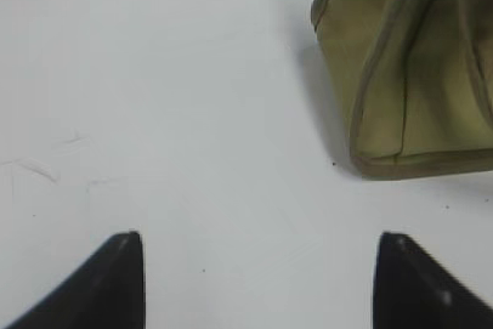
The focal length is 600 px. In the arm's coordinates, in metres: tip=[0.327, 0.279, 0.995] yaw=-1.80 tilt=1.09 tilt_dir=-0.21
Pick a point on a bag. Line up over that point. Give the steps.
Bag: at (428, 89)
Going straight down, the gripper lands: below the image
Error right in the image: about 0.100 m
Error up in the image: about 0.193 m
Image right, in the arm's axes = (cos(yaw), sin(yaw)) = (cos(-1.80), sin(-1.80)) = (-0.227, -0.974)
Image up, in the arm's axes = (-sin(yaw), cos(yaw)) = (0.974, -0.227)
Move = error right * image right + error up * image up = 0.100 * (-0.227, -0.974) + 0.193 * (0.974, -0.227) = (0.165, -0.141) m
Goal = tip + move = (0.327, 0.279) + (0.165, -0.141) = (0.492, 0.138) m
Distance to move = sqrt(0.165^2 + (-0.141)^2) = 0.217 m
Lined up before the move (within 0.02 m)? 0.217 >= 0.02, so no
